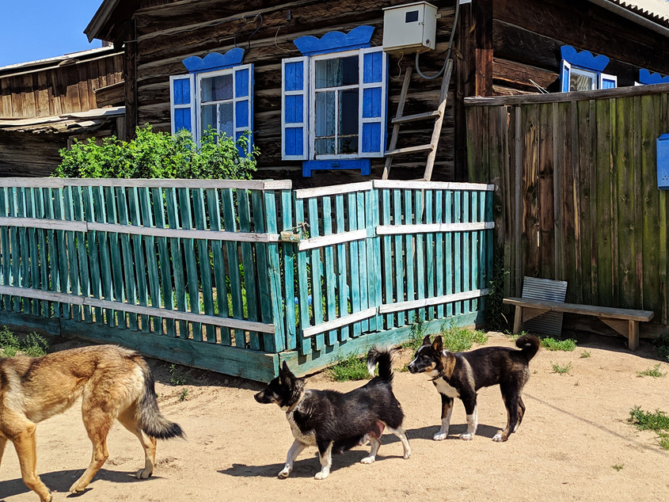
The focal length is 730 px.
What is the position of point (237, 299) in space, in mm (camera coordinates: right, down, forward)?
(-828, 419, 6491)

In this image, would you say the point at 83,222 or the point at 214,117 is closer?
the point at 83,222

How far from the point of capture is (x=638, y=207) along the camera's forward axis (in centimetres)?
746

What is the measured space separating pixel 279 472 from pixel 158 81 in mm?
10448

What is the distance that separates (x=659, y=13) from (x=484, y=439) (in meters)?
10.8

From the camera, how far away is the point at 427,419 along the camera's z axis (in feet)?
18.7

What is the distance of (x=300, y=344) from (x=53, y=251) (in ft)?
11.5

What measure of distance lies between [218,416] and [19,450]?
76.0 inches

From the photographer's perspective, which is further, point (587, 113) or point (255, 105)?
point (255, 105)

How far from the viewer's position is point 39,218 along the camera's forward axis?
852 cm

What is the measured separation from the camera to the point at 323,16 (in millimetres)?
11069

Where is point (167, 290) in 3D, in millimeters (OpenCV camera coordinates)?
(-1585, 369, 7204)

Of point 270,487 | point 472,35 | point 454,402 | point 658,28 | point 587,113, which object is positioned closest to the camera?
point 270,487

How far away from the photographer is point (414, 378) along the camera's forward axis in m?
6.91

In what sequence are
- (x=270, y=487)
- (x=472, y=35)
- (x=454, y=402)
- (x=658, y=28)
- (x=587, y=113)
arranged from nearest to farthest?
(x=270, y=487), (x=454, y=402), (x=587, y=113), (x=472, y=35), (x=658, y=28)

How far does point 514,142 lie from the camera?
8485mm

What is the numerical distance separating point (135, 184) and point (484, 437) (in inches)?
166

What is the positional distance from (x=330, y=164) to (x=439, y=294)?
3.68m

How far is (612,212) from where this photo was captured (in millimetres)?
7668

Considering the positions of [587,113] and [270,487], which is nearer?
[270,487]

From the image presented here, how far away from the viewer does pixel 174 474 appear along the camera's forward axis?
4.80 metres

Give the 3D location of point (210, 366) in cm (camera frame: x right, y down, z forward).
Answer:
(-112, 106, 687)

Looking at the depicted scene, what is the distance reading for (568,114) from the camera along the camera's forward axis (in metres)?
7.92
